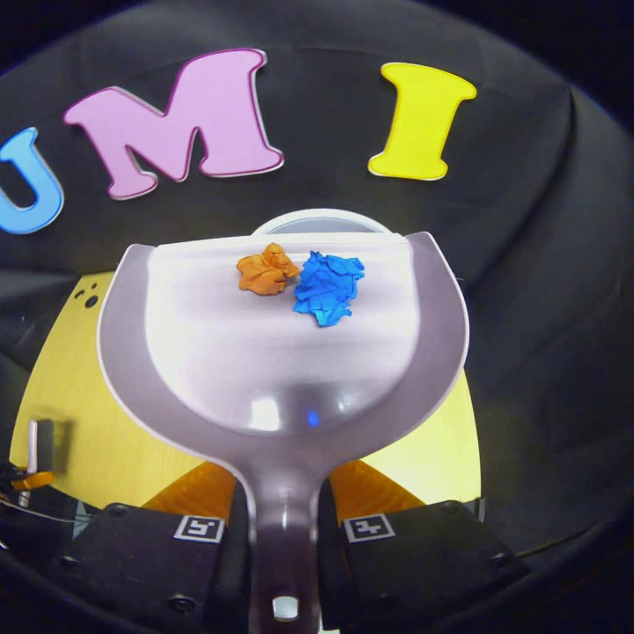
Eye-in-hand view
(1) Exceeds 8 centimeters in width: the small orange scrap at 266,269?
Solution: no
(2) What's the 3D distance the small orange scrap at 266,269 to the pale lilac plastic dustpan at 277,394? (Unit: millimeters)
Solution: about 82 millimeters
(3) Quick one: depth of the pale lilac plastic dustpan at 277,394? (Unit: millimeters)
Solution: about 146 millimeters
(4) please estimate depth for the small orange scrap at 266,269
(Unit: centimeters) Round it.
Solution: about 16 centimeters
